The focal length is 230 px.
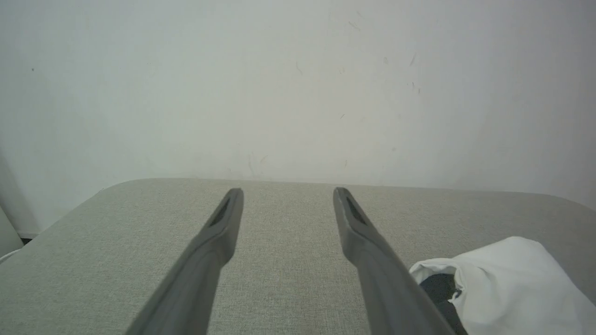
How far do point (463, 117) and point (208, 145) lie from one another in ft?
2.224

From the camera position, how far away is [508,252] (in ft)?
0.637

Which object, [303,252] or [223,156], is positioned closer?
[303,252]

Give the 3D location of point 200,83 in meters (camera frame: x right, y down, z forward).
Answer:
(-0.225, -0.187, 0.542)

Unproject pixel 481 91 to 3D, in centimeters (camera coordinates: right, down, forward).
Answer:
(46.9, -17.8, 56.3)

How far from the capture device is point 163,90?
1.799ft

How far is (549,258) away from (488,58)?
540mm

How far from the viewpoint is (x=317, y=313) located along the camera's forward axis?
0.706 feet

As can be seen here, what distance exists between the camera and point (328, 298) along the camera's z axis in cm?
23.0

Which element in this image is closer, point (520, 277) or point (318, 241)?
point (520, 277)

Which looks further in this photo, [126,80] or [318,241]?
[126,80]

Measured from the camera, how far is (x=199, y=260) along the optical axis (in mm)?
67

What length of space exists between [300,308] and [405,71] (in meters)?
0.543

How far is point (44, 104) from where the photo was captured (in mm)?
553

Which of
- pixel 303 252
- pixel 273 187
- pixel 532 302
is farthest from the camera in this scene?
pixel 273 187

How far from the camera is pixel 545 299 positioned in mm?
162

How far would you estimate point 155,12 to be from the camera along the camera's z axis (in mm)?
475

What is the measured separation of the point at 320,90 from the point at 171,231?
42.7 centimetres

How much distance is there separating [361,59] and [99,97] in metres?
0.639

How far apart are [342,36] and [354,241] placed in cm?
53.2

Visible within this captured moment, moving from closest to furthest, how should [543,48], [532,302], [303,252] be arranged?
[532,302]
[303,252]
[543,48]

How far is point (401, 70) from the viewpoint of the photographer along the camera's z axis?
538mm

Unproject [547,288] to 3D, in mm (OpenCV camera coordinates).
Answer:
(195, 98, 164)
